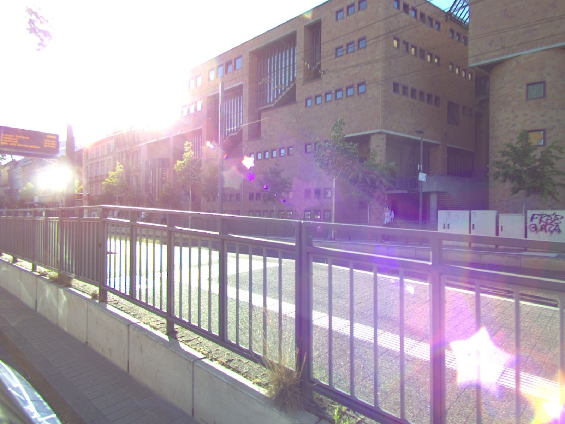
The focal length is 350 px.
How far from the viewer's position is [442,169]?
33614mm

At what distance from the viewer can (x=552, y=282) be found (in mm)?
7231

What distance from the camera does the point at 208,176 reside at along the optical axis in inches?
1820

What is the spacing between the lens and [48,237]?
5272 millimetres

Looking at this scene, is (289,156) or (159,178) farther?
(159,178)

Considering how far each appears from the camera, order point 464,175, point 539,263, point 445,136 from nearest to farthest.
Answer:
point 539,263 < point 445,136 < point 464,175

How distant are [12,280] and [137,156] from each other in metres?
59.1

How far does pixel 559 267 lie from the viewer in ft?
28.8

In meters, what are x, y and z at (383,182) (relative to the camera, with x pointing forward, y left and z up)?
(25.09, -7.30, 2.06)

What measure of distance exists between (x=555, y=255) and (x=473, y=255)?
2057 millimetres

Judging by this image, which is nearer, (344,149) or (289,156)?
(344,149)

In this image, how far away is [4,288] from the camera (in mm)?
6583

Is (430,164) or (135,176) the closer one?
(430,164)

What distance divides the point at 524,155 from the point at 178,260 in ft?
69.8

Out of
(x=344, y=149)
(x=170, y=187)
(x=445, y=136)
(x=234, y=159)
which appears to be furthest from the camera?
(x=170, y=187)

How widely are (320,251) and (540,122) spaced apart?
20726 mm

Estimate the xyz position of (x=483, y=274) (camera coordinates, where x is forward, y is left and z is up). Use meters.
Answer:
(8.21, -4.82, -1.46)

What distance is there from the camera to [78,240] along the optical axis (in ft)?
14.2

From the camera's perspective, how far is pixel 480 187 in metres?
33.9

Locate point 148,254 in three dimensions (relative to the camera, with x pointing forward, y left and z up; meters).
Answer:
(7.75, 2.87, -0.89)

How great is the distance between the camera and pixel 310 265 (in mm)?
9924

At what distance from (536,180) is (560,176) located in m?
5.96

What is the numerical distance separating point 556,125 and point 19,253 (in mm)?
29927
